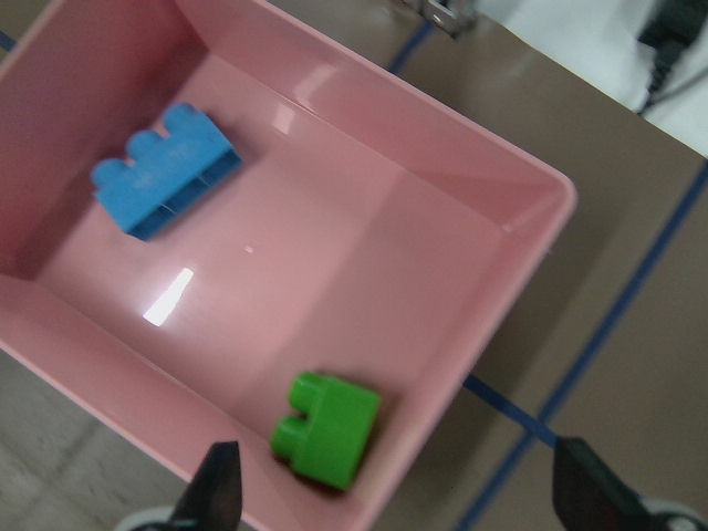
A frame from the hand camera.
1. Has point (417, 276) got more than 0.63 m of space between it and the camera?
No.
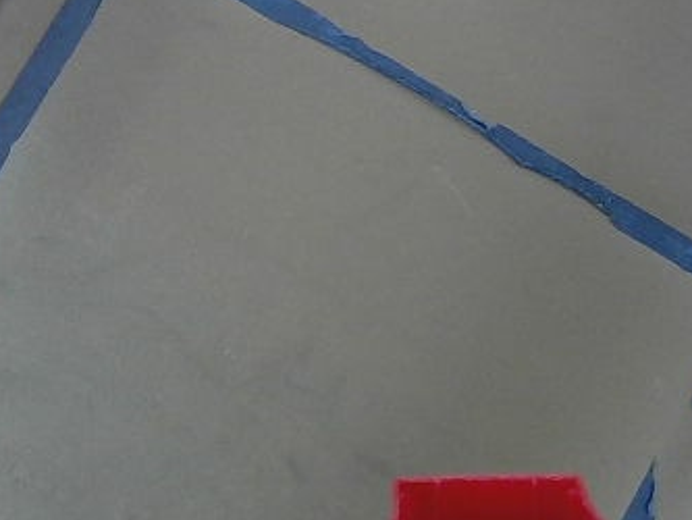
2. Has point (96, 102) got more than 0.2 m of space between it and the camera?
Yes.
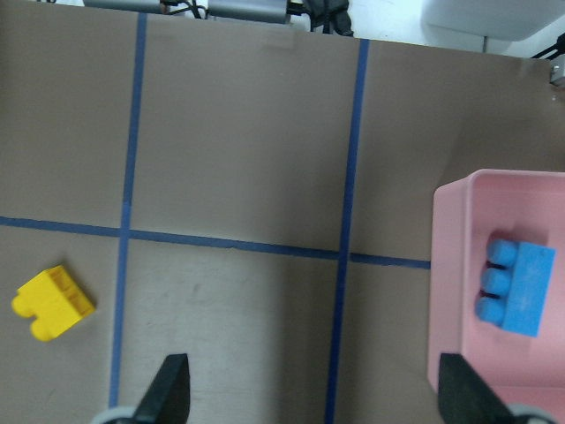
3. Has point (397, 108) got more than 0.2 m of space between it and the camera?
Yes.
